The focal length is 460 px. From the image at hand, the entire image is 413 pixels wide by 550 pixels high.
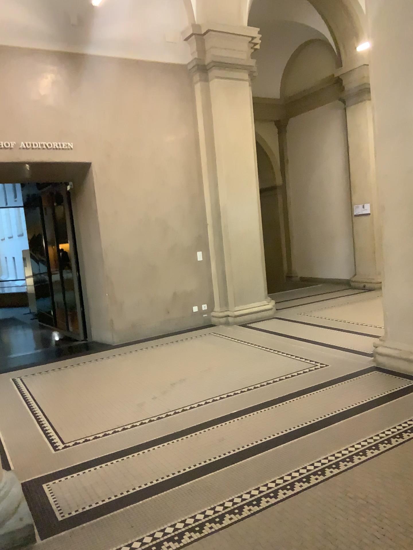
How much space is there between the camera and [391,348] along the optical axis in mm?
4582

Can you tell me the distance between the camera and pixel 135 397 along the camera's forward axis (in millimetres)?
4441

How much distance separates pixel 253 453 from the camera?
3129 millimetres

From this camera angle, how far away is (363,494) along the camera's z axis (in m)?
2.57

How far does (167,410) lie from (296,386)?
1222 millimetres

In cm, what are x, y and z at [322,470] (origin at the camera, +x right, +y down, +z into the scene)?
(72, 124, 283)

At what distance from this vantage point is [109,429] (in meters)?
3.75

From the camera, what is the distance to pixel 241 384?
454cm

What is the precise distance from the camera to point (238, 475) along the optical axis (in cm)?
288

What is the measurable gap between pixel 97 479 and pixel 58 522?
47cm

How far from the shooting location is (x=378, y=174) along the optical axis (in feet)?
15.2

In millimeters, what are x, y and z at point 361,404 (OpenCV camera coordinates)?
(1272, 1103, 3746)

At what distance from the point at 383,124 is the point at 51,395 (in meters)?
4.26

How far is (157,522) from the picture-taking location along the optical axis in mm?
2477

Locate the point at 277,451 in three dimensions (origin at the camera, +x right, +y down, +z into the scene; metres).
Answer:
(0.49, 1.24, 3.13)

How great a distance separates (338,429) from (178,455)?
117 cm
